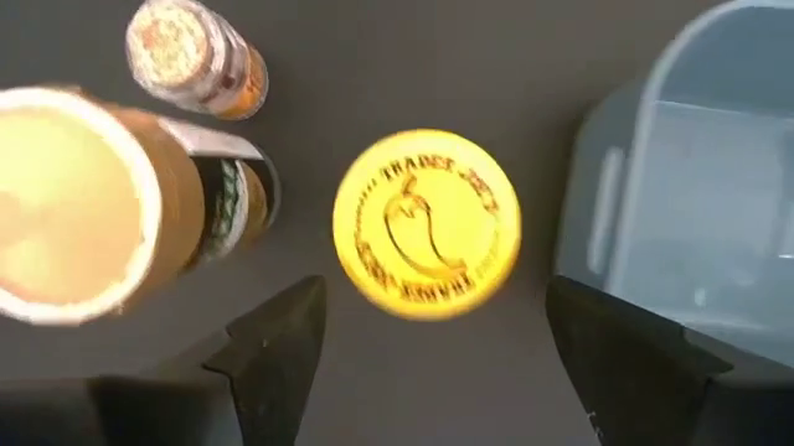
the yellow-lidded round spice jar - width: 4.9 cm
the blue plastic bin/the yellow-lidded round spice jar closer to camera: the yellow-lidded round spice jar
